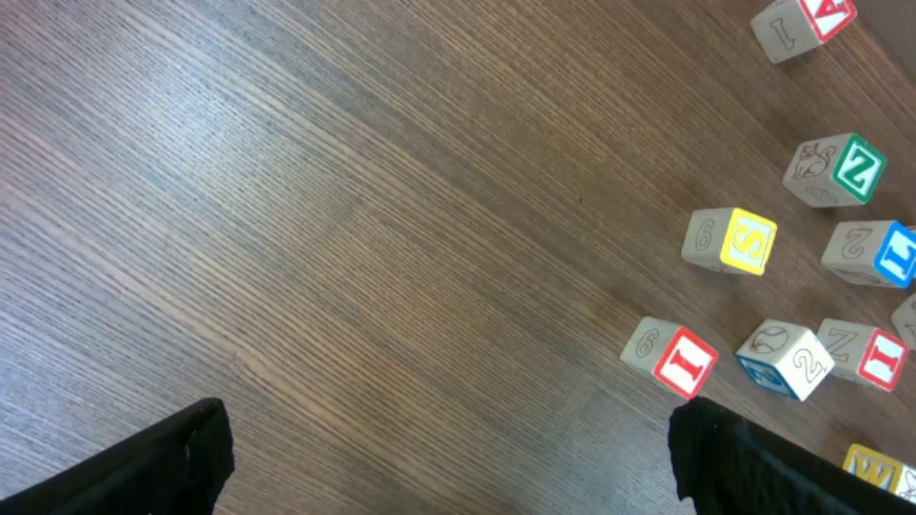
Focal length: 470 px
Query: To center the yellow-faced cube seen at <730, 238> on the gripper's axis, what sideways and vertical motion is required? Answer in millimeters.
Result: Right 141 mm; down 24 mm.
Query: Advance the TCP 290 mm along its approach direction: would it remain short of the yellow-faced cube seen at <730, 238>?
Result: No.
